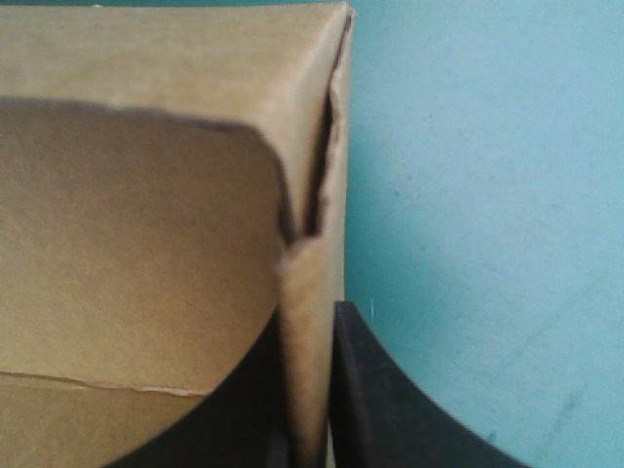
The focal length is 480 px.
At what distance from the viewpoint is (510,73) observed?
212mm

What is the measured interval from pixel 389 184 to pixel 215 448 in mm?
171

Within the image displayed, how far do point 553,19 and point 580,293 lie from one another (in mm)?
119

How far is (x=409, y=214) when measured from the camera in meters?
0.22

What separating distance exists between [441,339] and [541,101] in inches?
4.46

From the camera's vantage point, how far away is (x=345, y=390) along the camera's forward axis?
0.09 metres

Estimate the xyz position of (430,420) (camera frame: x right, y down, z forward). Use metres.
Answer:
(0.018, 0.031, 0.071)

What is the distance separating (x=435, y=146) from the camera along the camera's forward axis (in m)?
0.22

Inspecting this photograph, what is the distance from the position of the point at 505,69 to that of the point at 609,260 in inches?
3.68

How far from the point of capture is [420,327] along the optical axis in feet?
0.72

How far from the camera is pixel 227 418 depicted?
0.07m

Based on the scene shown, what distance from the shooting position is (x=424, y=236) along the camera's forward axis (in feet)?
0.72

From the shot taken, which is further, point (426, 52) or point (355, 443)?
point (426, 52)

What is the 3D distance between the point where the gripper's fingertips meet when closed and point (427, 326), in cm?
11.1

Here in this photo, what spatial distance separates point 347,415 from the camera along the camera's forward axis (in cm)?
8.2

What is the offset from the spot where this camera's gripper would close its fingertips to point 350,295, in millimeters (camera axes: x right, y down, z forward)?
(17, 7, 102)

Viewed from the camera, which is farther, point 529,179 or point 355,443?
point 529,179

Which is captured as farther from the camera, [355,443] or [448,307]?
[448,307]

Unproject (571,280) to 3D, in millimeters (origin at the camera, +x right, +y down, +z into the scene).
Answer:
(113, 30, 210)

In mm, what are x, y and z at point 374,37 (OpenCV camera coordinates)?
(29, -79, 221)

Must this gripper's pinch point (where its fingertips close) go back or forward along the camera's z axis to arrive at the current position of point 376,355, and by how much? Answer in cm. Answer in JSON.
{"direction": "back", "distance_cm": 3.0}

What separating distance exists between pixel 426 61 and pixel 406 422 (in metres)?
0.18

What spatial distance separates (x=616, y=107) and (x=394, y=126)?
0.305 ft

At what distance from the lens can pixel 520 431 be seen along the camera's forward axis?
213mm

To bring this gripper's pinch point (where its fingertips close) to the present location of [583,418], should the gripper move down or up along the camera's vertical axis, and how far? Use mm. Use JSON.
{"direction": "down", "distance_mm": 57}
